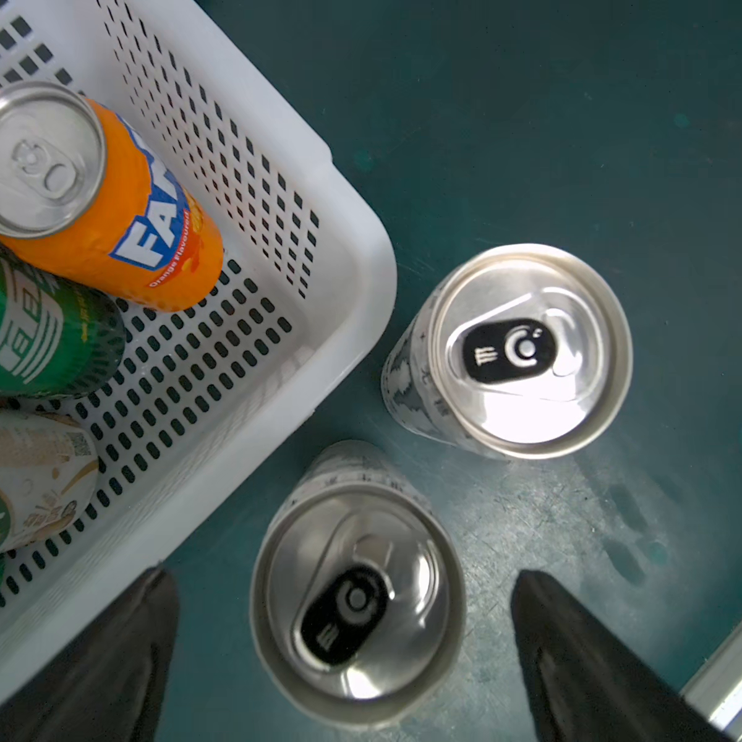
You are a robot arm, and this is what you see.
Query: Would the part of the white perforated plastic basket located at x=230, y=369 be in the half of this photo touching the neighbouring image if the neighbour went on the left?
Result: yes
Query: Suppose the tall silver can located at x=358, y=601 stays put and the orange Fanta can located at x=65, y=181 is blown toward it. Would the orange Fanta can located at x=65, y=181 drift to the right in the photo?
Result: yes
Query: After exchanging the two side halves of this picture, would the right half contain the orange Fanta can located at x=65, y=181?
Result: yes
